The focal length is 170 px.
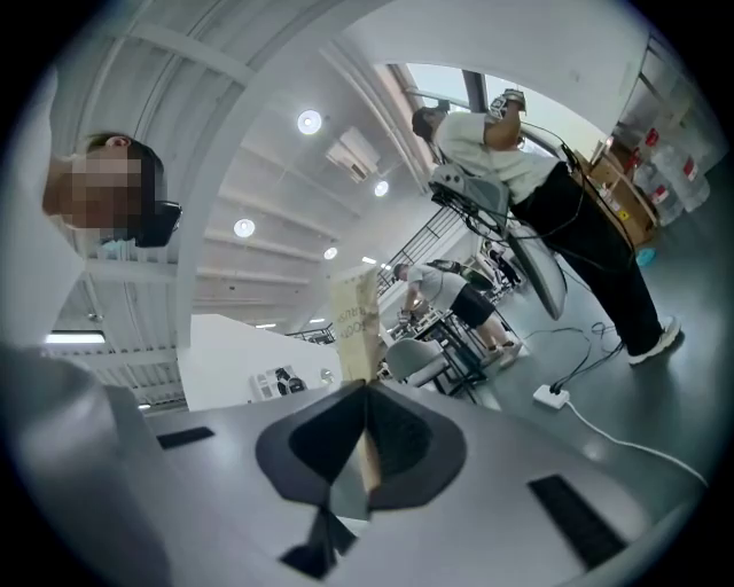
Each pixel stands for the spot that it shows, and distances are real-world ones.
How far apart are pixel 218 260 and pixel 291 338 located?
4206 mm

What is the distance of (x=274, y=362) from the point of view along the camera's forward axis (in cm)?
382.8

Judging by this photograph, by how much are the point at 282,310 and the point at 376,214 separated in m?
7.232

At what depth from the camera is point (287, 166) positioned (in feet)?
13.233

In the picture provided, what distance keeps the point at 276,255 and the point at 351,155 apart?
4836 mm

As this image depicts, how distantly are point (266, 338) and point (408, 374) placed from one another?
4.273 meters

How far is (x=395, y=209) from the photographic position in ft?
22.656

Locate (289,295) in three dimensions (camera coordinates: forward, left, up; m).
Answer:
(8.747, 4.330, 0.045)

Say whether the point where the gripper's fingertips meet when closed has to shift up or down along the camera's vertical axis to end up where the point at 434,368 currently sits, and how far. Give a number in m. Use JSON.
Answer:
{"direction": "down", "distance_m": 0.568}

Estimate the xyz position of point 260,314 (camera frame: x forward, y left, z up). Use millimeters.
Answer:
(8496, 5986, -1020)

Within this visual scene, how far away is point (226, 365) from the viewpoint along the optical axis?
2.797 meters

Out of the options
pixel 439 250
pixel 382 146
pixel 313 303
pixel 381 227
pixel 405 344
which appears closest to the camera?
pixel 405 344

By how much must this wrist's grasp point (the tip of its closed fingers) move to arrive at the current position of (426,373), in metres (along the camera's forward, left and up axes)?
(1.291, -0.492, -0.621)

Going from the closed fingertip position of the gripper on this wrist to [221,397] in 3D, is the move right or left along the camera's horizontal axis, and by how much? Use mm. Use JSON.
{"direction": "left", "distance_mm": 2641}

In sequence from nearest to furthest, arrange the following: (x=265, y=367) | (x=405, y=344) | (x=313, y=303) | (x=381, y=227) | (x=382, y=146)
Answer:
1. (x=405, y=344)
2. (x=265, y=367)
3. (x=382, y=146)
4. (x=381, y=227)
5. (x=313, y=303)

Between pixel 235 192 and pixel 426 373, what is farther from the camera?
pixel 235 192

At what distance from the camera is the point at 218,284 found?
5.687 metres

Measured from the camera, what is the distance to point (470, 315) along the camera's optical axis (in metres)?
1.576

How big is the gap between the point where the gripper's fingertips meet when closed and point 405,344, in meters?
1.221

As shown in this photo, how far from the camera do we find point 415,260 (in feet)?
21.299

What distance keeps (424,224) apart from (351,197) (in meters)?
3.049

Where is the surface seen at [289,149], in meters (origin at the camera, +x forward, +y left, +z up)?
(3.653, 2.227, 4.039)

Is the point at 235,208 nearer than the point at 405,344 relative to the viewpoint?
No

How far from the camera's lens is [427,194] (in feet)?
20.446

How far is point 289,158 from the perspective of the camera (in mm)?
3870

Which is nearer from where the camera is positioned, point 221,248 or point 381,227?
point 221,248

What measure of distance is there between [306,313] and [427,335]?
8.982 metres
